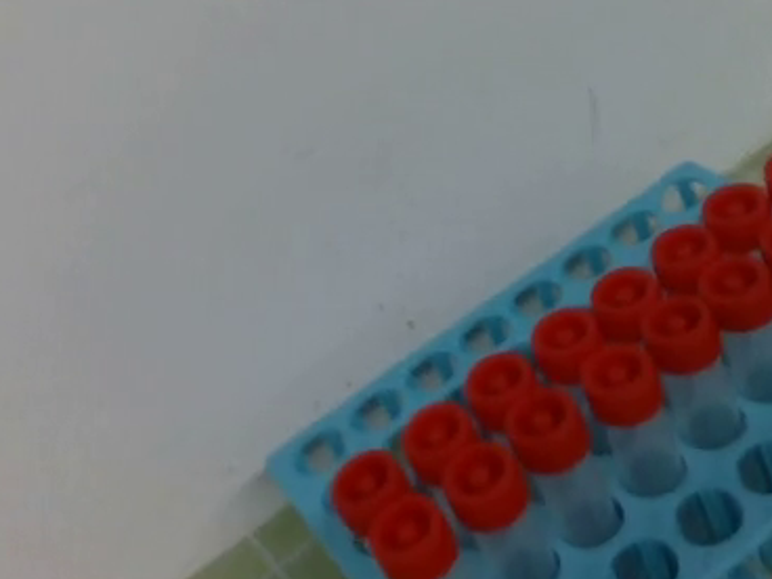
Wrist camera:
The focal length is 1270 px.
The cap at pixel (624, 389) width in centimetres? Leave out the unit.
2.7
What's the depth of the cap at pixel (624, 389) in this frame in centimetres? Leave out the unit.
46.8
